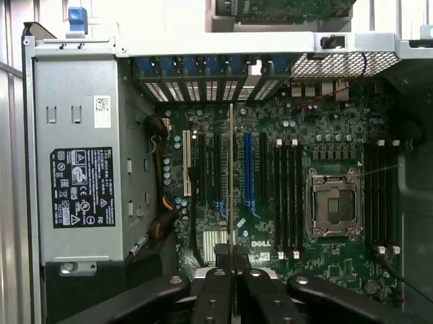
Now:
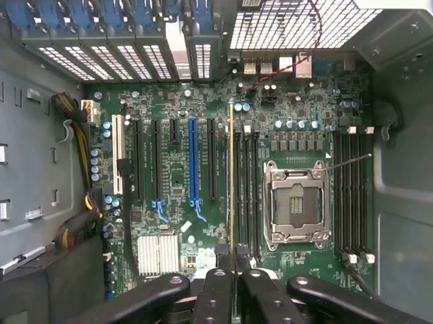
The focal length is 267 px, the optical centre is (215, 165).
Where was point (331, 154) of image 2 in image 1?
[362, 162]
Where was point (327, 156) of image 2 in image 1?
[359, 164]
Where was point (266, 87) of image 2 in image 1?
[310, 107]
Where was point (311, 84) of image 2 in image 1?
[346, 104]
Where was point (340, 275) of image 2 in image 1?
[370, 264]
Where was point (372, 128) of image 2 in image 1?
[398, 141]
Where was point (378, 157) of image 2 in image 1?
[402, 165]
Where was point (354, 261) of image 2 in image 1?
[383, 252]
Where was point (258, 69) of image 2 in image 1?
[303, 92]
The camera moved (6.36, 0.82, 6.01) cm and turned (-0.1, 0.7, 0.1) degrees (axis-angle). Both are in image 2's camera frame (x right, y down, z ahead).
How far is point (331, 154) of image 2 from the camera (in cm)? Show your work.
In image 1: (362, 162)
Lens distortion: small
Without the rotation = (362, 162) rotated by (0.1, -0.7, -0.1) degrees = (358, 161)
Disparity in x = 358 - 331 = 27 px
Pixels from centre = 358 - 215 = 143 px
Depth = (focal length × move right - pixels from centre × move ahead) / disparity = (267 × 6.36 - 143 × 6.01) / 27 = (1698.12 - 859.43) / 27 = 838.69 / 27 = 31.1 cm
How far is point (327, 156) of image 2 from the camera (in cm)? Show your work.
In image 1: (359, 164)
Lens distortion: small
Without the rotation = (359, 164) rotated by (0.1, -0.7, -0.1) degrees = (355, 163)
Disparity in x = 355 - 327 = 28 px
Pixels from centre = 355 - 215 = 140 px
Depth = (focal length × move right - pixels from centre × move ahead) / disparity = (267 × 6.36 - 140 × 6.01) / 28 = (1698.12 - 841.4) / 28 = 856.72 / 28 = 30.6 cm
